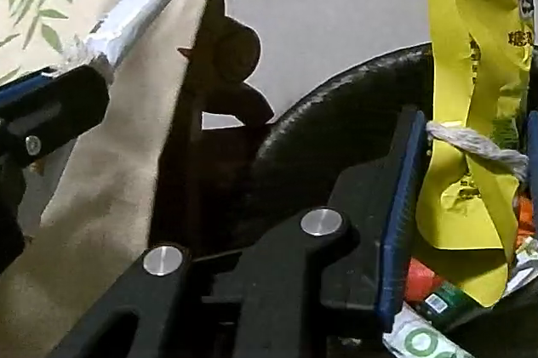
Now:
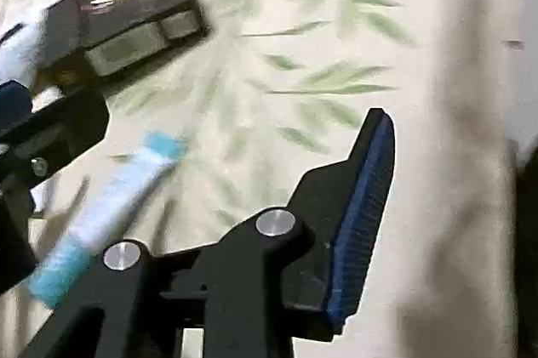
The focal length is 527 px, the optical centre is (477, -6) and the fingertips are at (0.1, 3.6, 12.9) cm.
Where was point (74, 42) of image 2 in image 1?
out of view
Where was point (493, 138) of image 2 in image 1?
[144, 140]
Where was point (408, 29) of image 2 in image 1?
[62, 38]
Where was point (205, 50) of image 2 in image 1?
out of view
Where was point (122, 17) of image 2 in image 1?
out of view
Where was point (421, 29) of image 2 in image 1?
[71, 38]
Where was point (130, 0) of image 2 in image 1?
out of view
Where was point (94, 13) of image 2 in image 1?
out of view
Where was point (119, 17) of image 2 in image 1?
out of view
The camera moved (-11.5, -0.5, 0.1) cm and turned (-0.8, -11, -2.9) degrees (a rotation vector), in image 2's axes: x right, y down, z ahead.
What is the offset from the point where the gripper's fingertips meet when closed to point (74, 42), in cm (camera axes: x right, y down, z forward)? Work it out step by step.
Match in image 1: out of view, so can't triangulate
Estimated depth ≈ 19.1 cm
Right of the camera ≈ -18.8 cm
Down from the camera ≈ 2.3 cm
From the fingertips = (right, down, depth) − fingertips = (-18.8, 2.3, 19.1) − (0.1, 3.6, 12.9) = (-18.9, -1.3, 6.2) cm
If I closed now, would that point be between the fingertips? no
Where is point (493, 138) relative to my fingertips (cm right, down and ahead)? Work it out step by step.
Match in image 1: (144, 140)
Lens distortion: too large to triangulate
Estimated depth ≈ 21.0 cm
Right of the camera ≈ 0.6 cm
Down from the camera ≈ 5.9 cm
From the fingertips = (right, down, depth) − fingertips = (0.6, 5.9, 21.0) − (0.1, 3.6, 12.9) = (0.5, 2.3, 8.1) cm
If I closed now, would that point be between the fingertips? no
